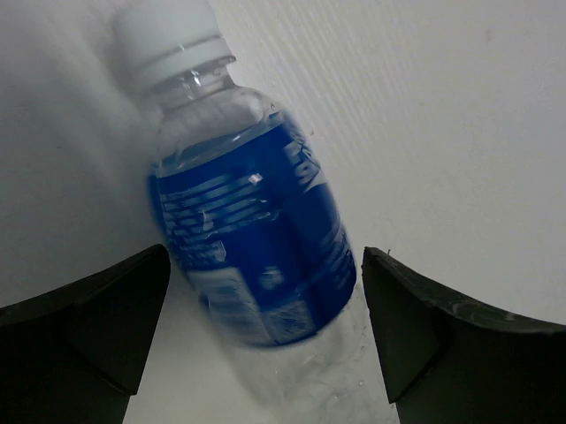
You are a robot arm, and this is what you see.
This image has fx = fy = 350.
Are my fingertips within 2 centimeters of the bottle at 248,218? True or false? False
